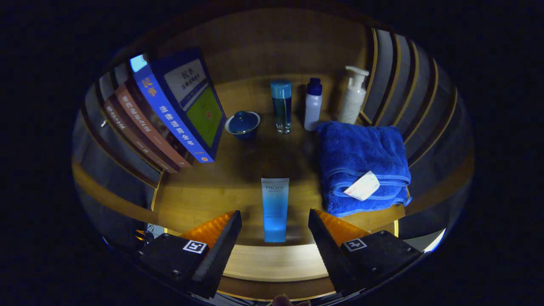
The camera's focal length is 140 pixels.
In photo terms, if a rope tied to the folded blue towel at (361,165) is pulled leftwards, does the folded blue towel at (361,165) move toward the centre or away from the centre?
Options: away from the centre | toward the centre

toward the centre

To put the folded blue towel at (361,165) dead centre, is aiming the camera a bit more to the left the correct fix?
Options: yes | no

no

